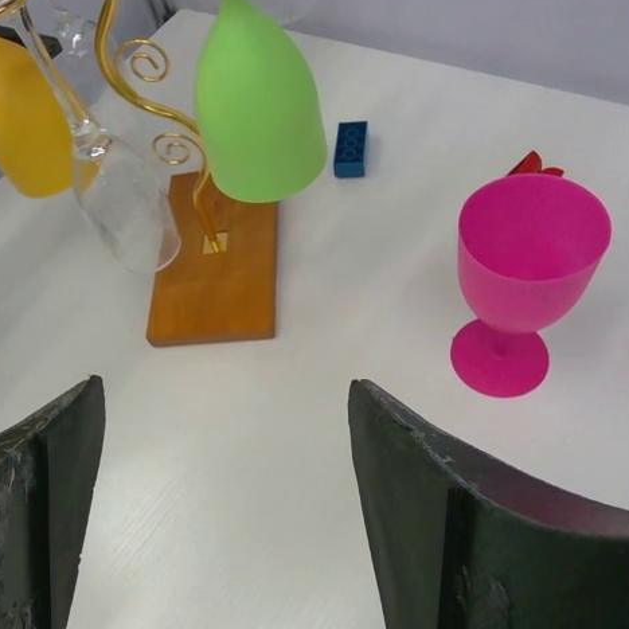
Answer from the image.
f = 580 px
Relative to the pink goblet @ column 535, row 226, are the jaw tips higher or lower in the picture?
lower

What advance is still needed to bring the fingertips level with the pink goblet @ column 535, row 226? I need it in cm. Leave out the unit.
20.3

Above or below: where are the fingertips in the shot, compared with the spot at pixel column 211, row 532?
above

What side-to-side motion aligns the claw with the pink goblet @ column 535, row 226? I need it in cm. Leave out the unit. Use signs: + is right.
+19.6

